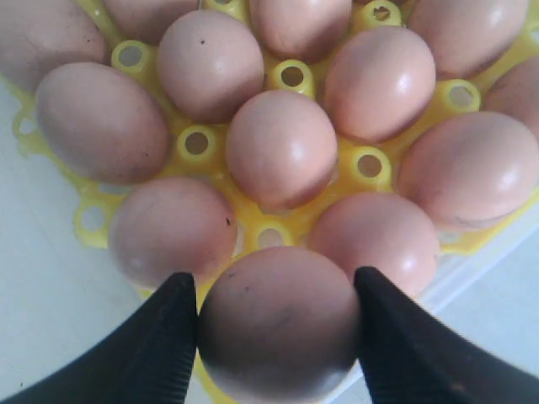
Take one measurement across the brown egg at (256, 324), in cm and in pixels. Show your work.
Actual span ≈ 4.0 cm
Endpoints: (199, 324), (359, 324)
Apparent span = 359 − 199 = 160 px
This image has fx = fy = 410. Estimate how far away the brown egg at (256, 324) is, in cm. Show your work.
Depth = focal length × actual span ÷ apparent span = 410 × 4.0 ÷ 160 = 10.2 cm
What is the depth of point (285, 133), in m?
0.136
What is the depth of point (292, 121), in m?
0.137
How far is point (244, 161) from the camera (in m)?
0.143
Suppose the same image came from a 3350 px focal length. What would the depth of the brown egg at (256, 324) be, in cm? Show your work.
Depth = focal length × actual span ÷ apparent span = 3350 × 4.0 ÷ 160 = 83.8 cm
